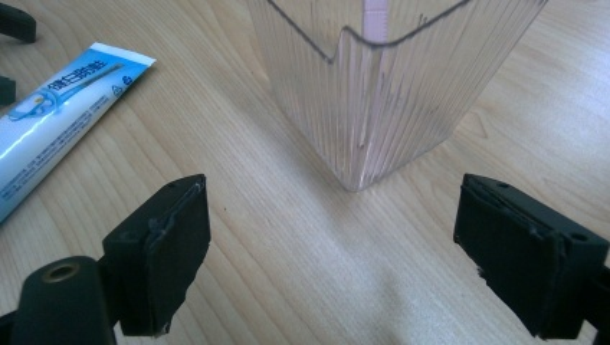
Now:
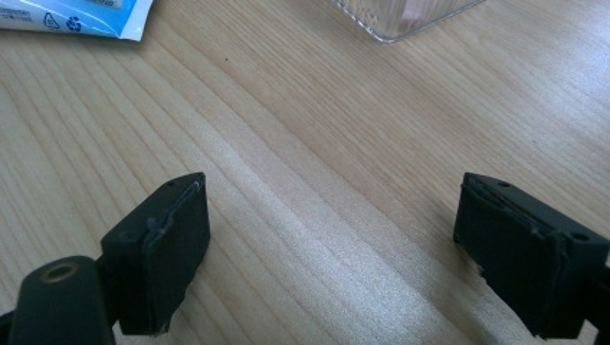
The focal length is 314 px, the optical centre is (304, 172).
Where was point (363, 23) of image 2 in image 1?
[335, 172]
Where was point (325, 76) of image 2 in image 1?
[301, 227]
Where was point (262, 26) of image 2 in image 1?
[253, 173]
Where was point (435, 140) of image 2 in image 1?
[383, 293]
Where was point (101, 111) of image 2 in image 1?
hidden
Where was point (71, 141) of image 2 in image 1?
hidden
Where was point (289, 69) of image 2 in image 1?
[273, 220]
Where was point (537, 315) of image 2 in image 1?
on the gripper
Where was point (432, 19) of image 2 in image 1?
[392, 169]
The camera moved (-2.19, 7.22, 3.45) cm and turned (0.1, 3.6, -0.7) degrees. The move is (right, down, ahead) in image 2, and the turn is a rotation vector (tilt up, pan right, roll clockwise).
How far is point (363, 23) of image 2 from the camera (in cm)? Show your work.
Match in image 1: (335, 172)
Lens distortion: small
Without the rotation = (335, 172) rotated by (-0.1, -3.6, 0.7) degrees = (315, 173)
Parallax in y = 173 - 23 = 150 px
Pixels from centre = 173 - 172 = 1 px
Depth = (focal length × move down - pixels from centre × move ahead) / parallax = (314 × 7.22 - 1 × 3.45) / 150 = (2267.08 - 3.45) / 150 = 2263.63 / 150 = 15.1 cm
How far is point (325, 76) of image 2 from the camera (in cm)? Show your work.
Match in image 1: (301, 227)
Lens distortion: small
Without the rotation = (301, 227) rotated by (-0.1, -3.6, 0.7) degrees = (281, 228)
Parallax in y = 228 - 76 = 152 px
Pixels from centre = 228 - 172 = 56 px
Depth = (focal length × move down - pixels from centre × move ahead) / parallax = (314 × 7.22 - 56 × 3.45) / 152 = (2267.08 - 193.2) / 152 = 2073.88 / 152 = 13.6 cm
